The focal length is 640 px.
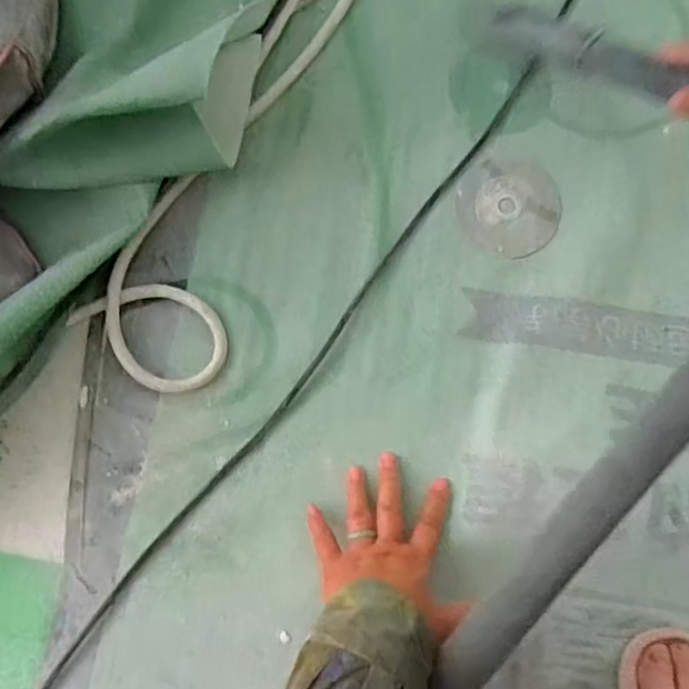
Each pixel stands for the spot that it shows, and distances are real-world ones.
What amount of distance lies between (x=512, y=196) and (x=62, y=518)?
52.0 centimetres

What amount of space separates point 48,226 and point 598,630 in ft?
2.02

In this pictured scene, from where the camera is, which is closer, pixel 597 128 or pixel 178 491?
pixel 178 491

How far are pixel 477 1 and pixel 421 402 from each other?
409mm

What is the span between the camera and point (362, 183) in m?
0.62

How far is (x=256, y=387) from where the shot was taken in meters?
0.59

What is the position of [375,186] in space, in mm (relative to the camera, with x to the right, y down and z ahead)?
(30, -154, 623)

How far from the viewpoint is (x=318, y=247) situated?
613 mm

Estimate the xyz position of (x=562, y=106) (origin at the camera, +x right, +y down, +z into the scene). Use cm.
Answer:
(22.1, -24.1, 64.9)

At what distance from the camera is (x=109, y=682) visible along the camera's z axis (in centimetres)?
55.8

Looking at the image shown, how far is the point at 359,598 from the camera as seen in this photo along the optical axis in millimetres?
443

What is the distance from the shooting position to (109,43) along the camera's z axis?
0.54 meters

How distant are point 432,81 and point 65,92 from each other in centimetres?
34.3

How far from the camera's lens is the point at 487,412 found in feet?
1.91

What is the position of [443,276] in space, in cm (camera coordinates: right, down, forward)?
(9.4, -6.5, 60.9)

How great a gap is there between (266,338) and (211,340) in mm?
50

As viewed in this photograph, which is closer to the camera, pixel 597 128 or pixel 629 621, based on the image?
pixel 629 621

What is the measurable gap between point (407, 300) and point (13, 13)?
38.8cm

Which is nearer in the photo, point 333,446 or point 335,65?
point 333,446

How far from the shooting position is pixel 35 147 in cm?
50.3

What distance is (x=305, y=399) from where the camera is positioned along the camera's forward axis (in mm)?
591
